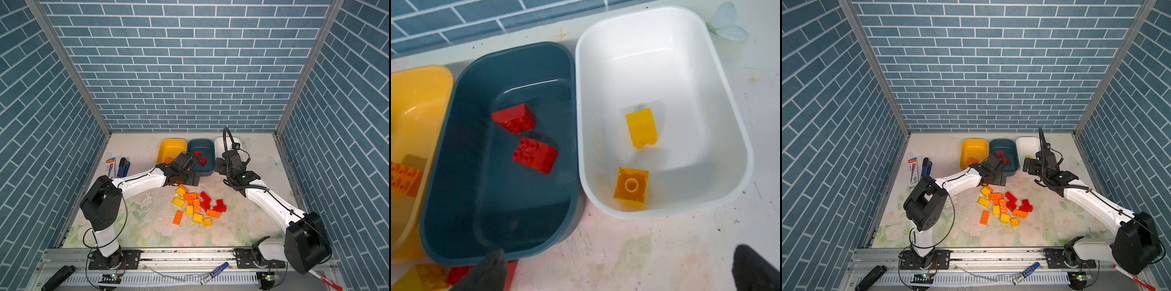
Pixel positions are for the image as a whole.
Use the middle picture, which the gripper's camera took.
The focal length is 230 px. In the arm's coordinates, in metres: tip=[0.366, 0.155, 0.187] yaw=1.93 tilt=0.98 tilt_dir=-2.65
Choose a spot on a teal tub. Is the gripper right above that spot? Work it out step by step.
Teal tub: at (454, 143)
Spot straight below the gripper: (645, 258)
Offset right in the picture ~ -0.222 m
Offset up in the picture ~ 0.117 m
Picture right, in the arm's axes = (cos(yaw), sin(yaw)) = (cos(1.93), sin(1.93)) = (-0.352, 0.936)
Picture up, in the arm's axes = (-sin(yaw), cos(yaw)) = (-0.936, -0.352)
Move = offset right * picture right + offset up * picture up = -0.222 * (-0.352, 0.936) + 0.117 * (-0.936, -0.352) = (-0.031, -0.249) m
Goal = tip + move = (0.366, 0.155) + (-0.031, -0.249) = (0.335, -0.094) m
Distance to move = sqrt((-0.031)**2 + (-0.249)**2) = 0.251 m
Lined up (within 0.02 m)? 0.251 >= 0.02, so no
